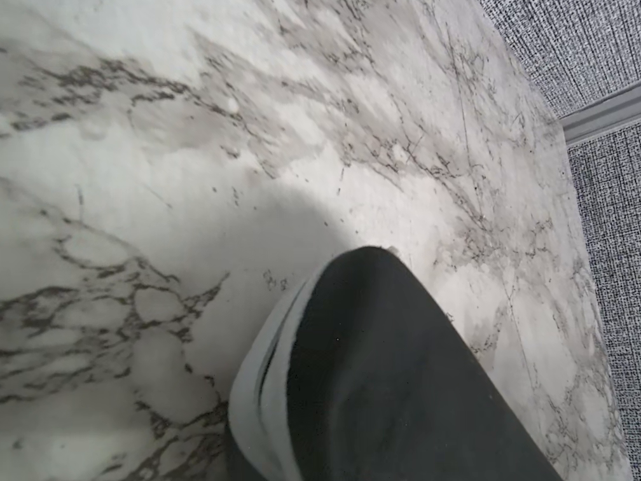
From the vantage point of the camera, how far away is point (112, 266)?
97 mm

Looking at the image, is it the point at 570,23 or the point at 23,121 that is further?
the point at 570,23

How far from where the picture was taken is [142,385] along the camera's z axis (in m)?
0.095

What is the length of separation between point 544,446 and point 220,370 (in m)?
0.269

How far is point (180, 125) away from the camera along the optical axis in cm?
12.0

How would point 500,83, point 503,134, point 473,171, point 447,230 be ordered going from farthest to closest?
1. point 500,83
2. point 503,134
3. point 473,171
4. point 447,230

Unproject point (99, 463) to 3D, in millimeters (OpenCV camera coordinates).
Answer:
(-45, 43, 85)

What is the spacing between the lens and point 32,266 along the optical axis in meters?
0.085

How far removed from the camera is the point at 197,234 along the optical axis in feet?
0.380

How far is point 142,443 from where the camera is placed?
0.301 ft

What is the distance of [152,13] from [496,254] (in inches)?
9.93

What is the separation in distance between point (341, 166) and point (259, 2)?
62 mm

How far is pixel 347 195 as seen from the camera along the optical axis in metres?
0.174

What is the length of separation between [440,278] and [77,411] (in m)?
0.178

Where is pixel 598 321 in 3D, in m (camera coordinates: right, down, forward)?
(0.358, 0.099, 0.539)

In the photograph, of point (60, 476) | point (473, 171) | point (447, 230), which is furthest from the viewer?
point (473, 171)

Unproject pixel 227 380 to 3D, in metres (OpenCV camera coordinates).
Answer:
(-0.025, 0.035, 0.112)

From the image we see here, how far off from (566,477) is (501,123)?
0.272 metres

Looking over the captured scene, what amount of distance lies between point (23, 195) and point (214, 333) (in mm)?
51

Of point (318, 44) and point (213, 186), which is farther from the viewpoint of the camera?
point (318, 44)

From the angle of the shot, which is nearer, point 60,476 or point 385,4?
point 60,476

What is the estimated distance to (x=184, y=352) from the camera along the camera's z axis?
105 mm

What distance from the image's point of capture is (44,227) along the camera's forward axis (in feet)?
0.290
